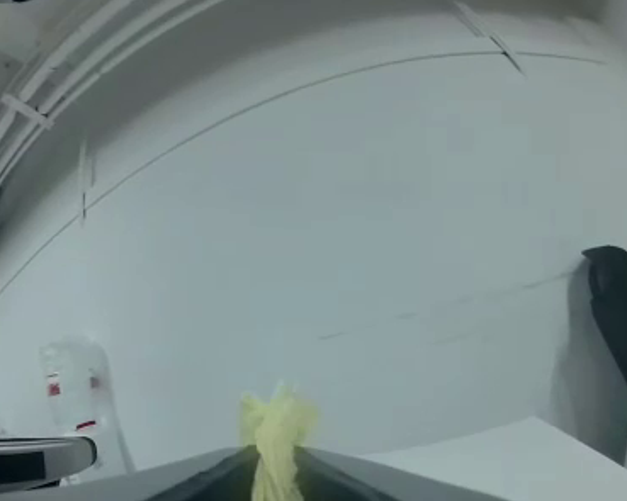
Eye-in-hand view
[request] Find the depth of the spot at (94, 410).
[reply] approximately 0.826 m
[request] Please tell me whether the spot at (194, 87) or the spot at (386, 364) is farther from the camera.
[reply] the spot at (194, 87)
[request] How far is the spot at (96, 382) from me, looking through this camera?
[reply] approximately 0.906 m
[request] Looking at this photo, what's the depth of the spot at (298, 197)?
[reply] approximately 0.993 m
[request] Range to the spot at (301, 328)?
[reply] approximately 0.848 m
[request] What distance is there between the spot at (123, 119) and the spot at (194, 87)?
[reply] approximately 0.556 m
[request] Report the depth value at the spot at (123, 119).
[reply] approximately 1.399 m
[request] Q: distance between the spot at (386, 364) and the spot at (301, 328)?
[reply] approximately 0.308 m
